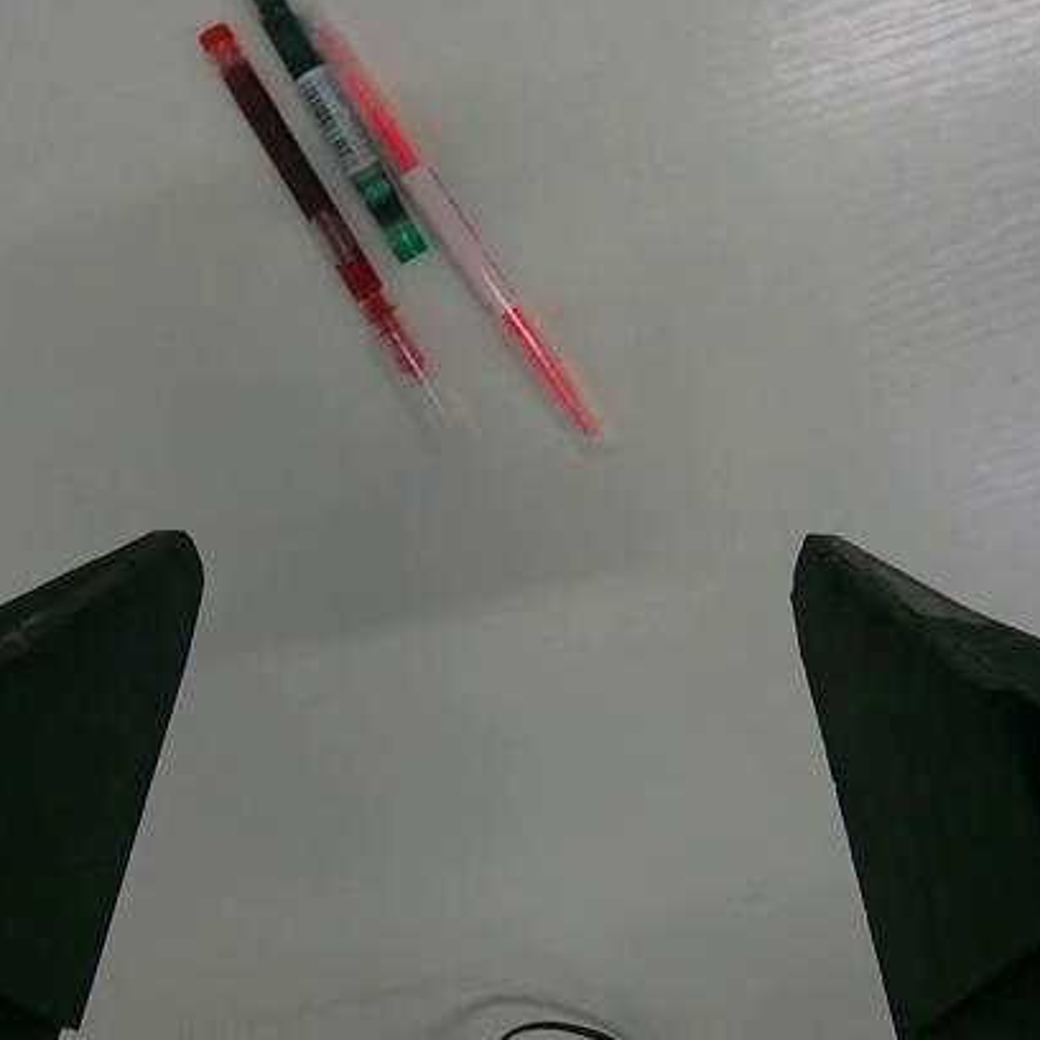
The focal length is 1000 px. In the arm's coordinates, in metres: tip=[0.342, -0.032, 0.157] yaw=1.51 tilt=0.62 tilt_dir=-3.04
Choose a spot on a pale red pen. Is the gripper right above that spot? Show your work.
Pale red pen: pixel (475, 263)
Spot straight below the gripper: (573, 357)
Error right in the image ≈ -0.028 m
Error up in the image ≈ 0.027 m
Image right, in the arm's axes = (cos(yaw), sin(yaw)) = (cos(1.51), sin(1.51)) = (0.061, 0.998)
Image up, in the arm's axes = (-sin(yaw), cos(yaw)) = (-0.998, 0.061)
Move = error right * image right + error up * image up = -0.028 * (0.061, 0.998) + 0.027 * (-0.998, 0.061) = (-0.029, -0.026) m
Target = tip + move = (0.342, -0.032) + (-0.029, -0.026) = (0.313, -0.058) m
Length of the move = sqrt((-0.029)^2 + (-0.026)^2) = 0.039 m
Lined up (within 0.02 m)? 0.039 >= 0.02, so no
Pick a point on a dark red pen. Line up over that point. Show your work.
Dark red pen: pixel (314, 205)
Spot straight below the gripper: (573, 357)
Error right in the image ≈ -0.074 m
Error up in the image ≈ 0.045 m
Image right, in the arm's axes = (cos(yaw), sin(yaw)) = (cos(1.51), sin(1.51)) = (0.061, 0.998)
Image up, in the arm's axes = (-sin(yaw), cos(yaw)) = (-0.998, 0.061)
Move = error right * image right + error up * image up = -0.074 * (0.061, 0.998) + 0.045 * (-0.998, 0.061) = (-0.049, -0.071) m
Target = tip + move = (0.342, -0.032) + (-0.049, -0.071) = (0.293, -0.103) m
Length of the move = sqrt((-0.049)^2 + (-0.071)^2) = 0.086 m
Lined up before moving (within 0.02 m)? 0.086 >= 0.02, so no
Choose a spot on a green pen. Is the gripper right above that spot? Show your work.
Green pen: pixel (314, 72)
Spot straight below the gripper: (573, 357)
Error right in the image ≈ -0.071 m
Error up in the image ≈ 0.081 m
Image right, in the arm's axes = (cos(yaw), sin(yaw)) = (cos(1.51), sin(1.51)) = (0.061, 0.998)
Image up, in the arm's axes = (-sin(yaw), cos(yaw)) = (-0.998, 0.061)
Move = error right * image right + error up * image up = -0.071 * (0.061, 0.998) + 0.081 * (-0.998, 0.061) = (-0.085, -0.066) m
Target = tip + move = (0.342, -0.032) + (-0.085, -0.066) = (0.257, -0.098) m
Length of the move = sqrt((-0.085)^2 + (-0.066)^2) = 0.108 m
Lined up (within 0.02 m)? 0.108 >= 0.02, so no
